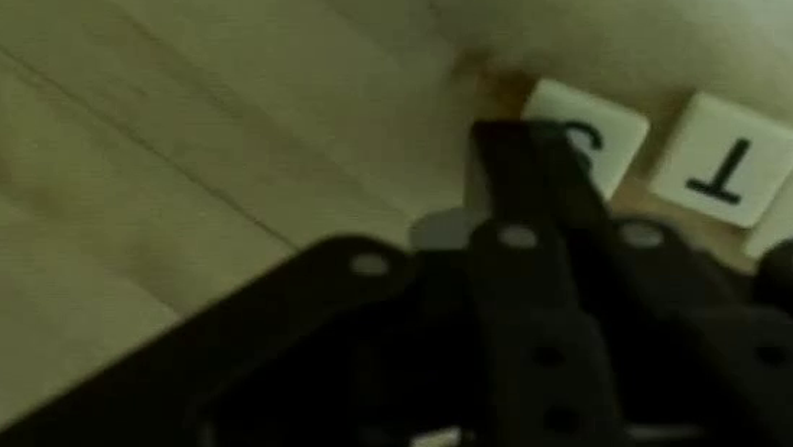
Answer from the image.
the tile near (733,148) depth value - 6.6 in
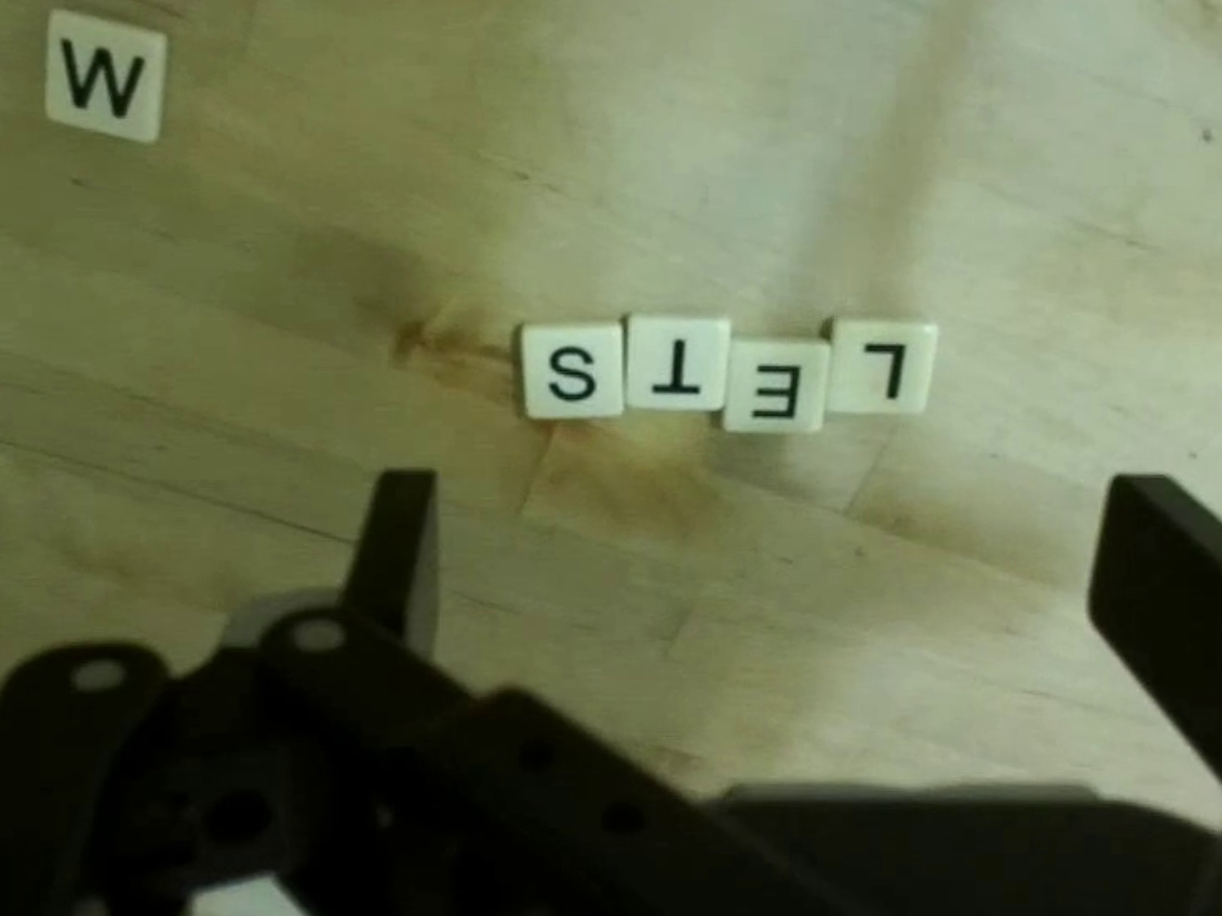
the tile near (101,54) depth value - 8.0 in
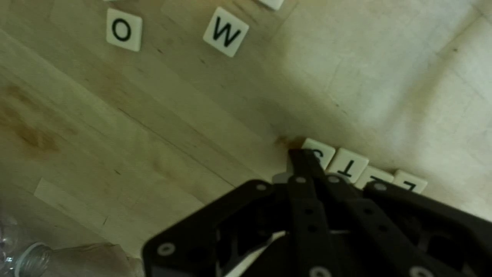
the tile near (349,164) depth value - 6.7 in
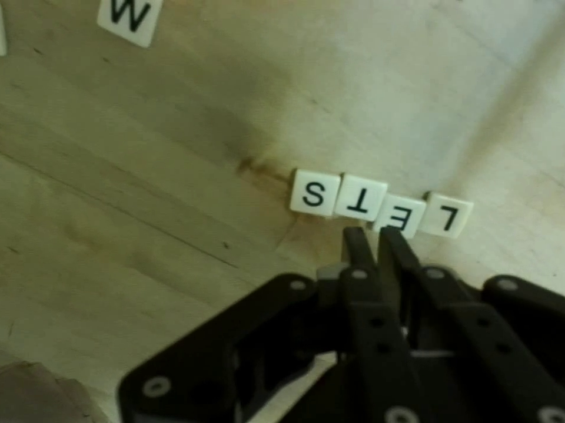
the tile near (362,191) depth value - 7.1 in
